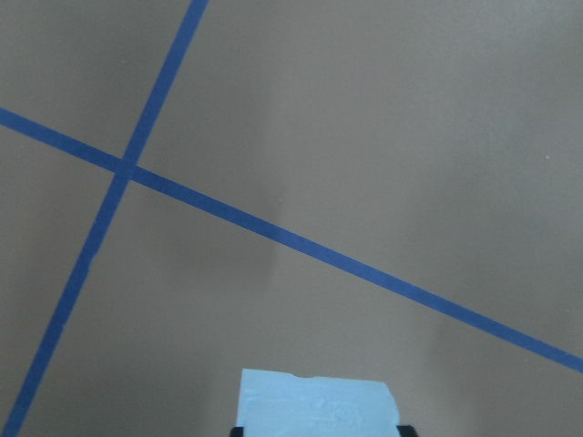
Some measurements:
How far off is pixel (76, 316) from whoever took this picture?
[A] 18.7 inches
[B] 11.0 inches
B
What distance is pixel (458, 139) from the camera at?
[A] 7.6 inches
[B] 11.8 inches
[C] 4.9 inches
B
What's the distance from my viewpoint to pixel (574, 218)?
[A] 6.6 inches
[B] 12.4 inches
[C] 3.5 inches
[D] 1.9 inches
B
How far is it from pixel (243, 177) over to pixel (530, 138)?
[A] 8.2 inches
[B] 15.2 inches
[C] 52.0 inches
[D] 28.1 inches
A
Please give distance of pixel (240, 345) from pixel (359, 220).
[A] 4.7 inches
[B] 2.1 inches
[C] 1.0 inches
A
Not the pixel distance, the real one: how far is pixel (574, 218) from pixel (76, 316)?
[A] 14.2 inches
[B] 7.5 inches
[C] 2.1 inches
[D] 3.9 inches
A
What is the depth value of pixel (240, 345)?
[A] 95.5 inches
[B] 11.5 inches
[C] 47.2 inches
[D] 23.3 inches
B
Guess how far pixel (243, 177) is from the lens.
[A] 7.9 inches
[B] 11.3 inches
B
